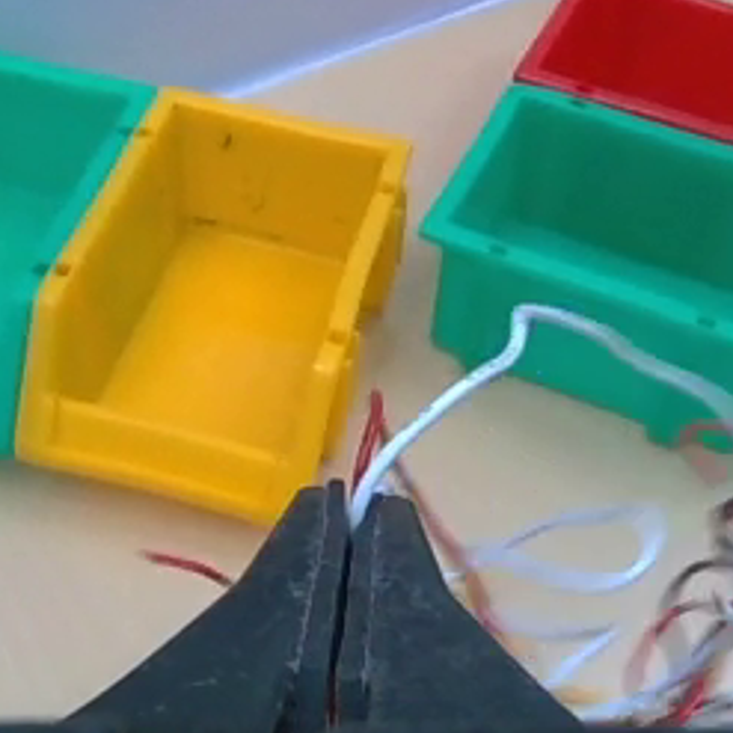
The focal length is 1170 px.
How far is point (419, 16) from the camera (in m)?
0.715
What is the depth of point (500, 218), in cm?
57.8
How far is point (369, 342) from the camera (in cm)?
54.7
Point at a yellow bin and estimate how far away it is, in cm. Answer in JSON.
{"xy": [200, 310], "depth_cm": 54.7}
